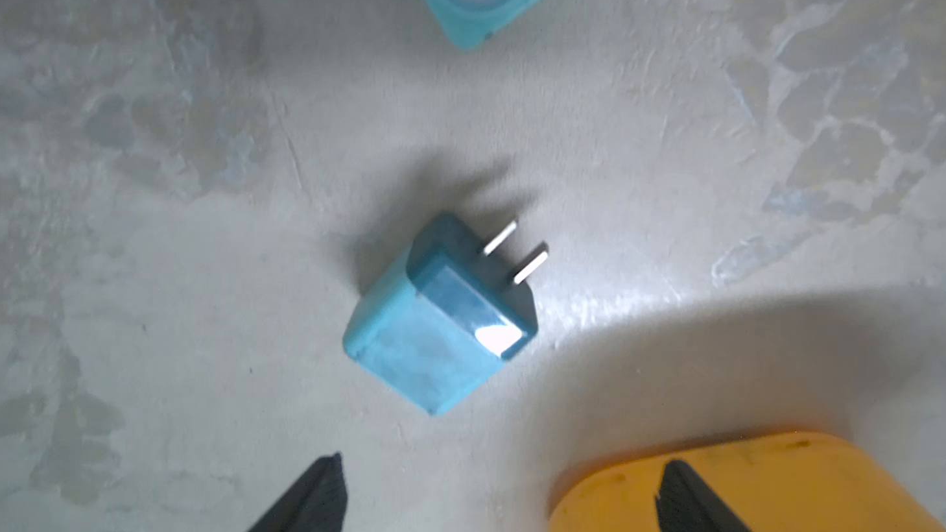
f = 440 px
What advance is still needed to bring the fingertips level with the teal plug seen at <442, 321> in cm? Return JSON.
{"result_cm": 3.4}
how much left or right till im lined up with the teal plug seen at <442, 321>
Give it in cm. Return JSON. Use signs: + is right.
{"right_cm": -1.9}
